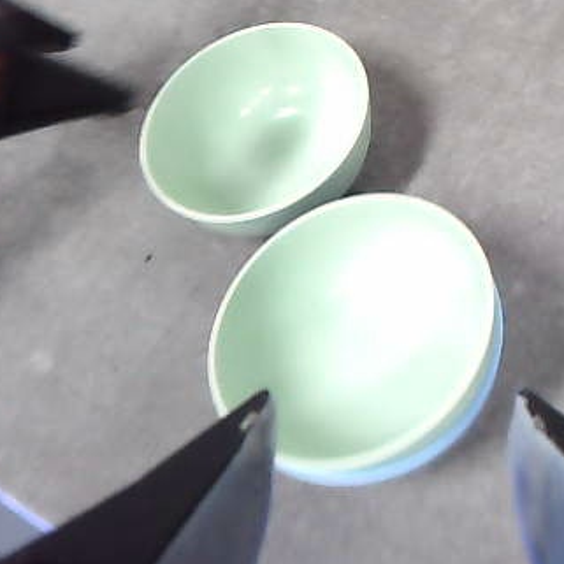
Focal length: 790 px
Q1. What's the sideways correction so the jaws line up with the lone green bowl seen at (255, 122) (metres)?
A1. Maybe 0.087 metres left.

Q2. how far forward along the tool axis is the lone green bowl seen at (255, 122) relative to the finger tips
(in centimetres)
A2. The lone green bowl seen at (255, 122) is 38.4 centimetres ahead.

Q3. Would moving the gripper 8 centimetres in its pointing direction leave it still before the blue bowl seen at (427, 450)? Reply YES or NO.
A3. YES

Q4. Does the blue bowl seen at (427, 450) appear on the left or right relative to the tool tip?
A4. Looks like right.

